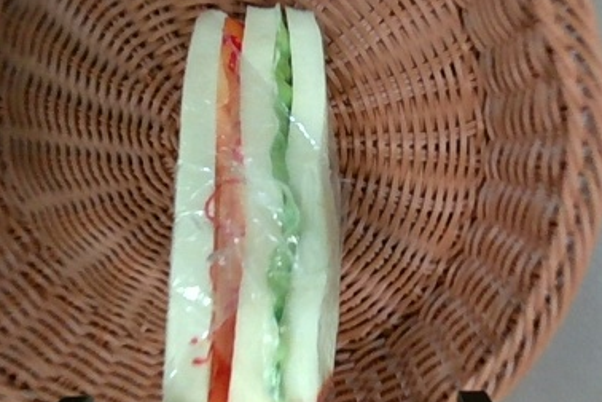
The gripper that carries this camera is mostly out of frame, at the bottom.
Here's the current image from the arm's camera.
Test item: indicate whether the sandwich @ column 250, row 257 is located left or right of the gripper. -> left
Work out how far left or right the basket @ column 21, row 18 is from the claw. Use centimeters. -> left by 13.0 centimeters
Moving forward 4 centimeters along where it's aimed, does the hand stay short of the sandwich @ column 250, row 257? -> no
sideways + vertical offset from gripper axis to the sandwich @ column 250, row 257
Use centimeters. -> left by 1.9 centimeters, up by 3.2 centimeters
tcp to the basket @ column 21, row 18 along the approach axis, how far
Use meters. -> 0.118 meters
